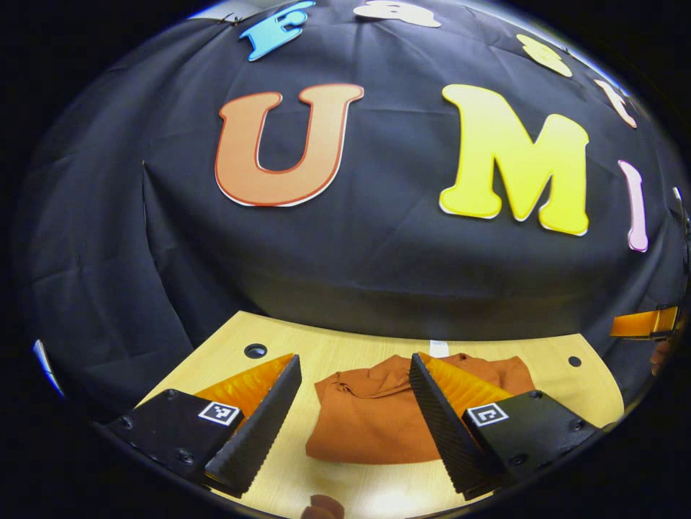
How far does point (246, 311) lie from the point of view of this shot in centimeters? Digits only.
63

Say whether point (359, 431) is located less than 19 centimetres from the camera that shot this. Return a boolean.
false

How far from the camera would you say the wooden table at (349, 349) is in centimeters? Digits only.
52

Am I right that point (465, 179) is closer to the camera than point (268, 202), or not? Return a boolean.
true

